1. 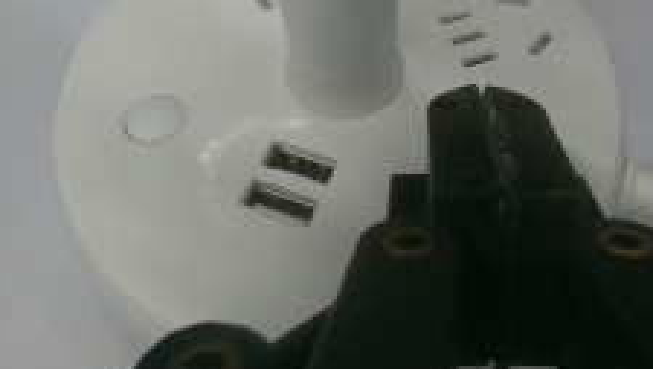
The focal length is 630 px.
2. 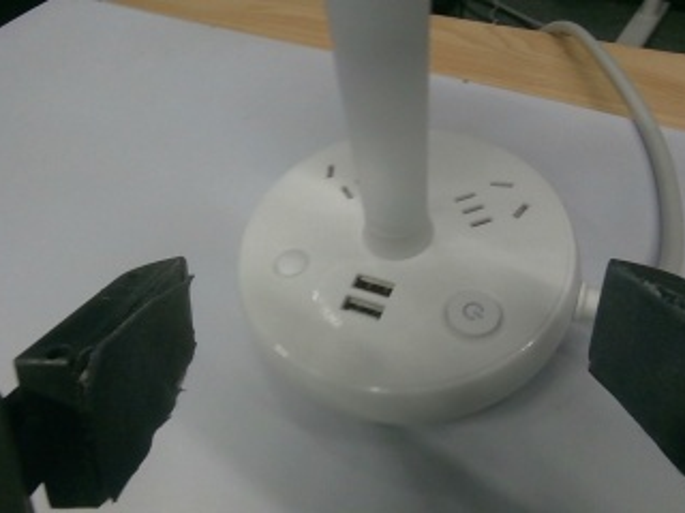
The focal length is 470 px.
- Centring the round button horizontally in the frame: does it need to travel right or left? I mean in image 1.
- right
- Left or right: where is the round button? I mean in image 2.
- right
